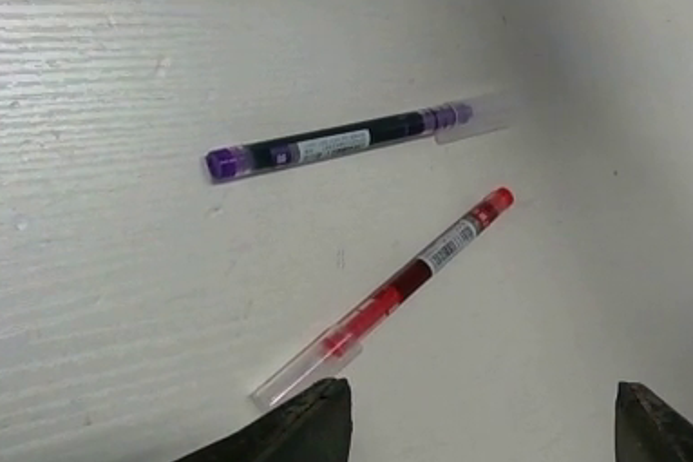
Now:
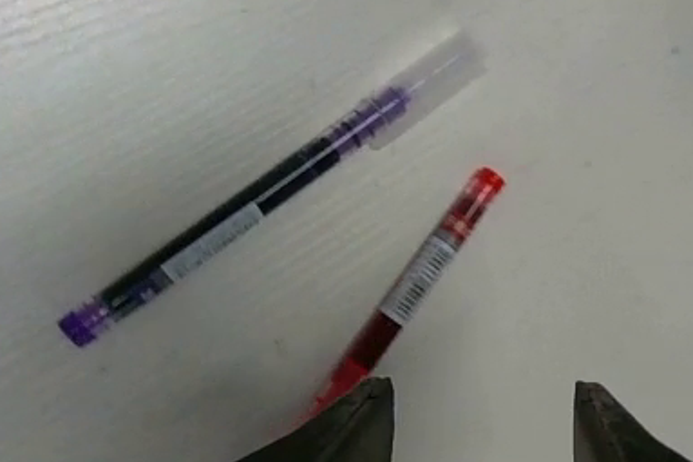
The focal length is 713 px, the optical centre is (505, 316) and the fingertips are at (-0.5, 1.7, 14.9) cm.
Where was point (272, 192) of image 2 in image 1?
[381, 130]
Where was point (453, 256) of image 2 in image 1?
[474, 237]
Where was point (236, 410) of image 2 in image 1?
[299, 292]
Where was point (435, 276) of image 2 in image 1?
[461, 245]
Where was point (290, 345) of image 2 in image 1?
[353, 256]
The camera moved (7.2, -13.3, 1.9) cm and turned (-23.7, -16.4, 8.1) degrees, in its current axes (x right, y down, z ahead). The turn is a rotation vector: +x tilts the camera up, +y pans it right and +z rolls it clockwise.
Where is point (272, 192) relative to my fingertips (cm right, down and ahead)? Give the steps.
Same point in image 1: (381, 130)
Lens distortion: small
Corrected for the turn = (381, 130) rotated by (23.7, 16.4, -8.1) degrees = (530, -231)
Disparity in y = -231 - 192 = -423 px
Pixels from centre = -231 - 316 = -547 px
Depth = (focal length * move down - pixels from centre * move ahead) / disparity = (713 * (-13.3) - (-547) * 1.9) / (-423) = (-9482.9 - (-1039.3)) / (-423) = -8443.6 / (-423) = 20.0 cm
Right of the camera = (x - centre x) * depth / focal length = (272 - 505) * 20.0 / 713 = -6.5 cm
Down from the camera = (y - centre y) * depth / focal length = (192 - 316) * 20.0 / 713 = -3.5 cm
From the fingertips = (right, down, depth) - fingertips = (-6.5, -3.5, 20.0) - (-0.5, 1.7, 14.9) = (-6.0, -5.2, 5.1) cm
Between the fingers? no
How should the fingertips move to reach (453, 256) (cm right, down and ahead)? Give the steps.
Same point in image 1: (474, 237)
Lens distortion: small
Corrected for the turn = (474, 237) rotated by (23.7, 16.4, -8.1) degrees = (658, -115)
Disparity in y = -115 - 256 = -371 px
Pixels from centre = -115 - 316 = -431 px
Depth = (focal length * move down - pixels from centre * move ahead) / disparity = (713 * (-13.3) - (-431) * 1.9) / (-371) = (-9482.9 - (-818.9)) / (-371) = -8664 / (-371) = 23.4 cm
Right of the camera = (x - centre x) * depth / focal length = (453 - 505) * 23.4 / 713 = -1.7 cm
Down from the camera = (y - centre y) * depth / focal length = (256 - 316) * 23.4 / 713 = -2.0 cm
From the fingertips = (right, down, depth) - fingertips = (-1.7, -2.0, 23.4) - (-0.5, 1.7, 14.9) = (-1.2, -3.7, 8.5) cm
Between the fingers? no
